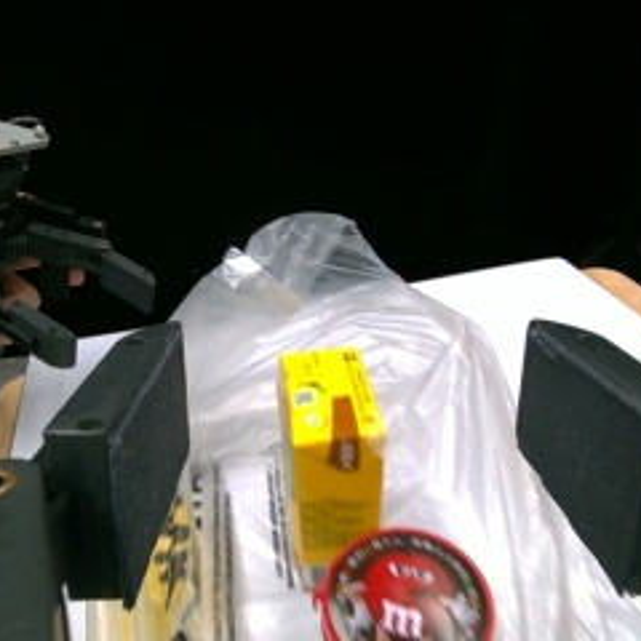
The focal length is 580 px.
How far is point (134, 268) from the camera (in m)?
0.350
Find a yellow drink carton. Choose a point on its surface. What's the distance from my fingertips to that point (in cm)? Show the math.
Where the fingertips would meet: pixel (348, 365), depth ≈ 11.2 cm
Yellow drink carton: pixel (329, 407), depth ≈ 25.4 cm
Forward = object depth - fingertip depth = 25.4 - 11.2 = 14.2 cm
Right of the fingertips ≈ 0.3 cm
Down from the fingertips ≈ 2.9 cm
Total distance = √(forward² + right² + down²) = √(14.2² + 0.3² + 2.9²) = 14.5 cm
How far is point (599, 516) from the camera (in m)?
0.080
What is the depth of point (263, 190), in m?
1.121
